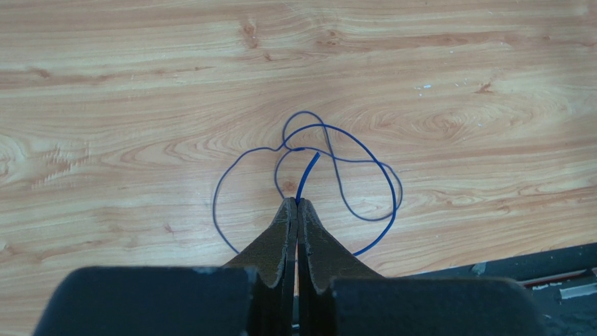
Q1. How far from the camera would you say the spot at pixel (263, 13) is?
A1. 14.2 in

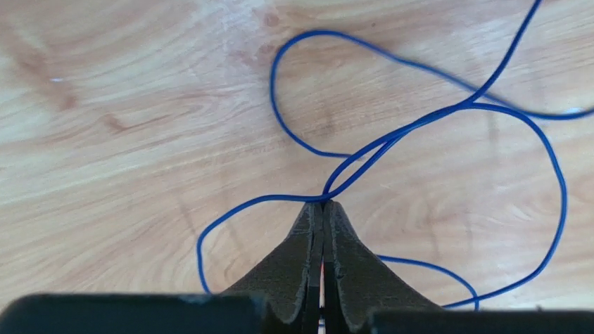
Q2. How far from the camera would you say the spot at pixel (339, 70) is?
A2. 6.9 in

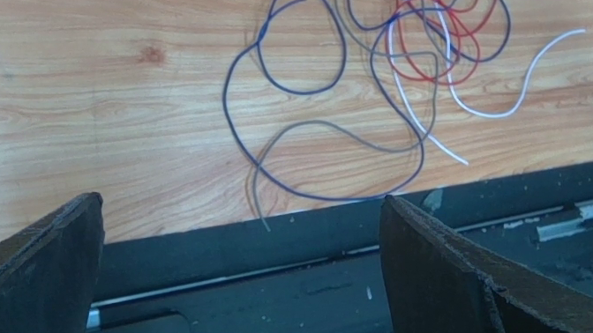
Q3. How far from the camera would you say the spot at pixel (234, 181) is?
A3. 15.2 in

